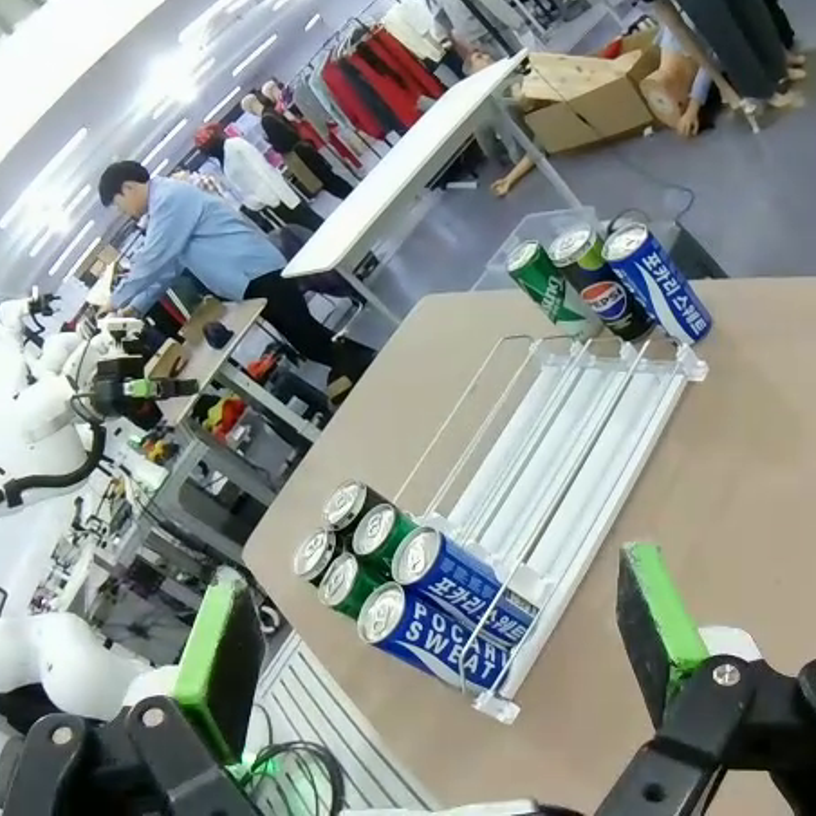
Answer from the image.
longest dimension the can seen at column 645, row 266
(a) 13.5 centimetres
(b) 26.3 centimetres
(a)

